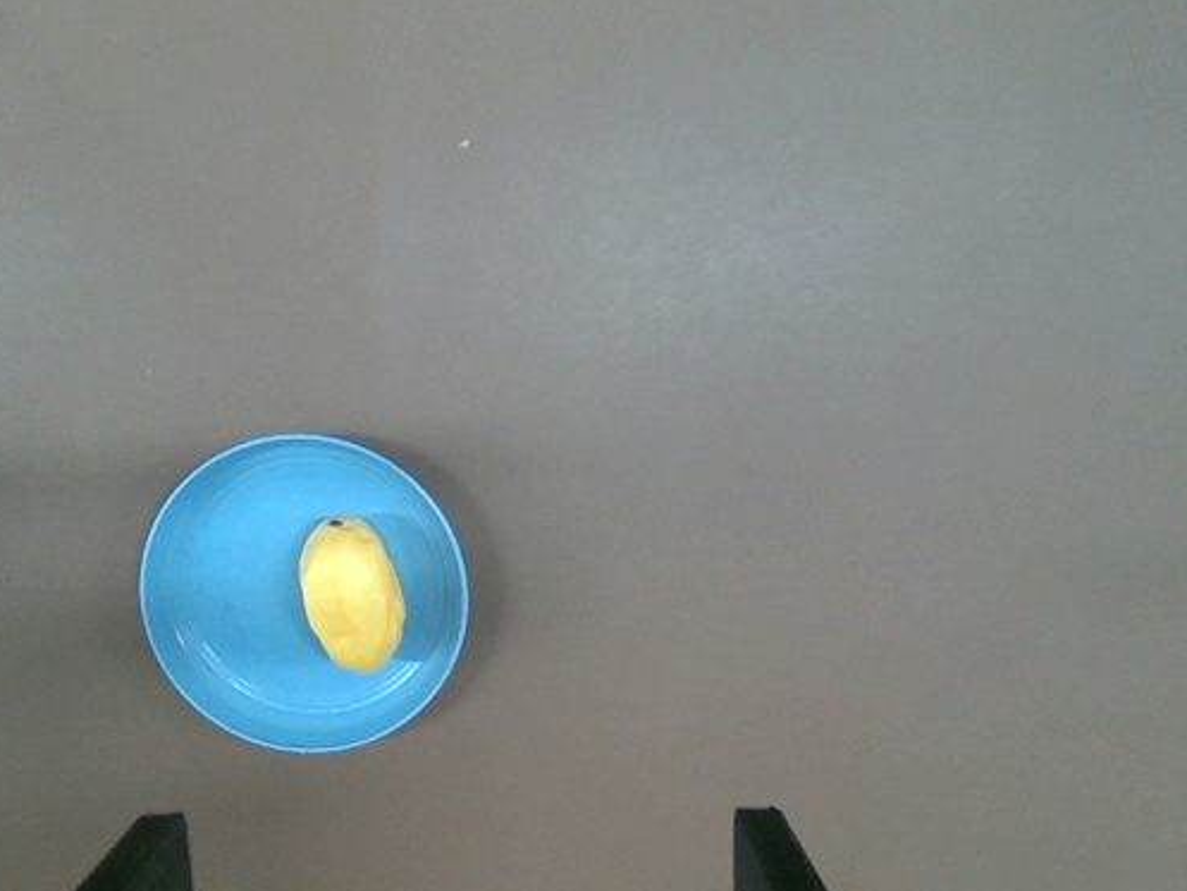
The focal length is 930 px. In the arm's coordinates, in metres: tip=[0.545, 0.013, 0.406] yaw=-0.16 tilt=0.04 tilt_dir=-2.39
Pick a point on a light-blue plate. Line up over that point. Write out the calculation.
Light-blue plate: at (223, 612)
Going straight down, the gripper lands at: (517, 489)
Gap right in the image ≈ -0.183 m
Gap up in the image ≈ -0.073 m
Image right, in the arm's axes = (cos(yaw), sin(yaw)) = (cos(-0.16), sin(-0.16)) = (0.987, -0.159)
Image up, in the arm's axes = (-sin(yaw), cos(yaw)) = (0.159, 0.987)
Move = gap right * image right + gap up * image up = -0.183 * (0.987, -0.159) + (-0.073) * (0.159, 0.987) = (-0.192, -0.043) m
New position = tip + move = (0.545, 0.013) + (-0.192, -0.043) = (0.353, -0.030) m
Distance to move = sqrt((-0.192)^2 + (-0.043)^2) = 0.197 m
Already lined up (within 0.02 m)? 0.197 >= 0.02, so no
